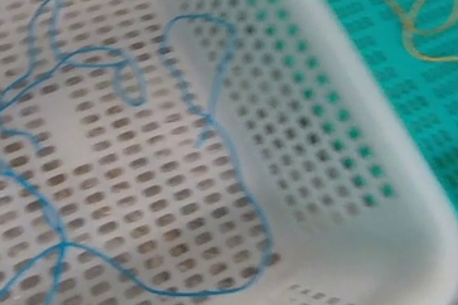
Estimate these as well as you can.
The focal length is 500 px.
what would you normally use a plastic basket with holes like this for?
it's normally used for holding and organising small items, or for letting things drain.
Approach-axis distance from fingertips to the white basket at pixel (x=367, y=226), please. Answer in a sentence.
That'd be 129 mm.
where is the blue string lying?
the blue string is lying in the white basket.
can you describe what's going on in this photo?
it's a slightly blurry close-up looking into a white plastic basket full of small holes, with thin blue string looped loosely inside it. past the basket's rim there's a teal perforated surface with a bit of yellow string on it.
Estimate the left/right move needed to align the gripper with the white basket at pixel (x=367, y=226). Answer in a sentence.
It's 70 mm to the right.
